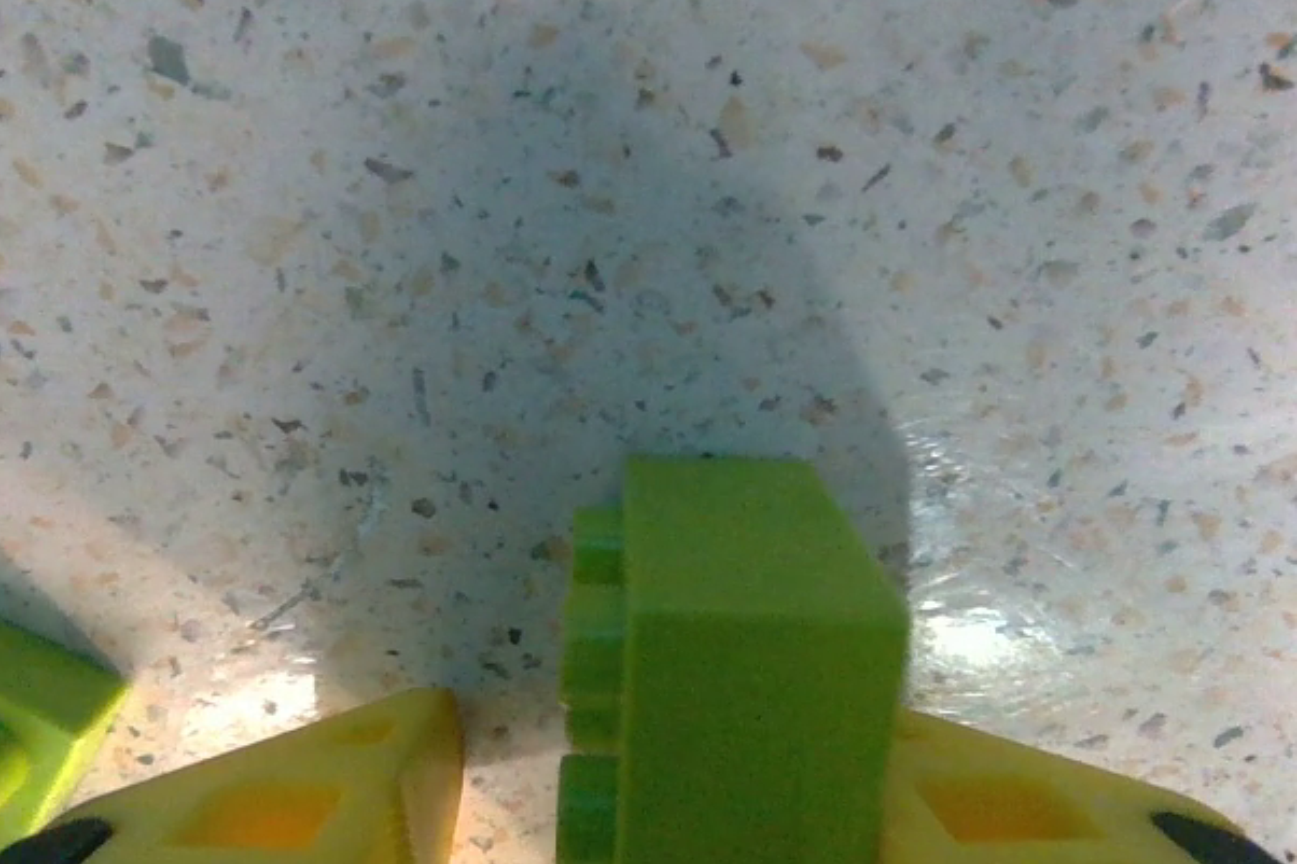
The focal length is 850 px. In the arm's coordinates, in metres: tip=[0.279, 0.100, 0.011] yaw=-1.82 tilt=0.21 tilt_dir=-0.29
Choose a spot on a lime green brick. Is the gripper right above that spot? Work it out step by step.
Lime green brick: at (729, 675)
Going straight down, the gripper lands at: (623, 733)
Error right in the picture ~ 0.007 m
Error up in the picture ~ 0.025 m
Picture right, in the arm's axes = (cos(yaw), sin(yaw)) = (cos(-1.82), sin(-1.82)) = (-0.247, -0.969)
Picture up, in the arm's axes = (-sin(yaw), cos(yaw)) = (0.969, -0.247)
Move = error right * picture right + error up * picture up = 0.007 * (-0.247, -0.969) + 0.025 * (0.969, -0.247) = (0.022, -0.013) m
Target = tip + move = (0.279, 0.100) + (0.022, -0.013) = (0.301, 0.087) m
Length of the move = sqrt(0.022**2 + (-0.013)**2) = 0.026 m
Lined up (within 0.02 m)? 0.026 >= 0.02, so no
